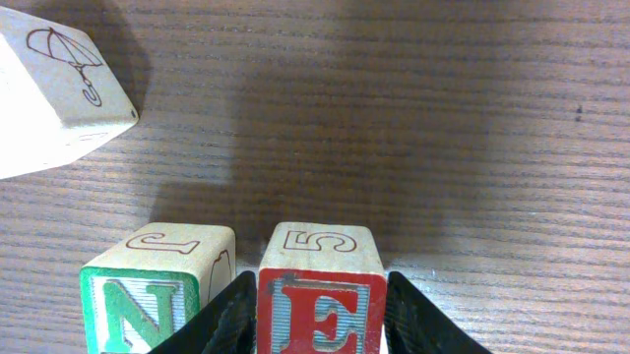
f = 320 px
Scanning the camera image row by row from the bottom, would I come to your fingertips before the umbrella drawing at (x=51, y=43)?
Yep.
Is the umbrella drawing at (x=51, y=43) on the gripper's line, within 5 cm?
Nope.
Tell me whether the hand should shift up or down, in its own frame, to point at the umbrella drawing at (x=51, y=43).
Up.
